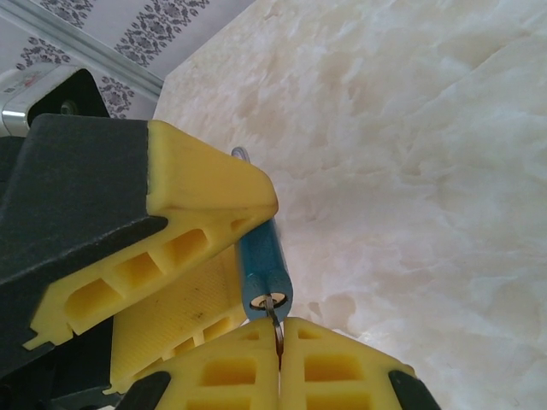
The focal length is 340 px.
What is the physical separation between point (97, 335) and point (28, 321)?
0.043 m

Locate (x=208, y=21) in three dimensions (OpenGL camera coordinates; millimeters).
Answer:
(-114, 324, -579)

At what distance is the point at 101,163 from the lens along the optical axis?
79 millimetres

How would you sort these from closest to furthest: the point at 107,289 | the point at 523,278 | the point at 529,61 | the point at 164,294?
the point at 107,289 < the point at 164,294 < the point at 523,278 < the point at 529,61

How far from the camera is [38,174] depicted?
7.6 centimetres

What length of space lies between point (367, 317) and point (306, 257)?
7.0 centimetres

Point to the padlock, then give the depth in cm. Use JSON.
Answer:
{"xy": [263, 266], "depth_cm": 8.8}

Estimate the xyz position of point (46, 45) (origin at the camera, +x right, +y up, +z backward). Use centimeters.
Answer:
(-44.0, 31.6, -64.4)

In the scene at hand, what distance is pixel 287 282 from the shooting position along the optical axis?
9.3cm

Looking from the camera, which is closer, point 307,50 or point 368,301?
point 368,301

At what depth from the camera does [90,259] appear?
0.216 feet

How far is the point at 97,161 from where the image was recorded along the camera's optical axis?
0.079 m

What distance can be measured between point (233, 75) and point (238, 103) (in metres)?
0.066

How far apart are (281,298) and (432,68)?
21.2 cm

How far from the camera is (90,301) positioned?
7.6 cm

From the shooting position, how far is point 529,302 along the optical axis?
154 mm

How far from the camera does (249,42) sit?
46.8 centimetres

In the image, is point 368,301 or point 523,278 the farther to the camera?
point 368,301

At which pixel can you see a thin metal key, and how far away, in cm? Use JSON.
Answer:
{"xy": [275, 320], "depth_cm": 8.7}
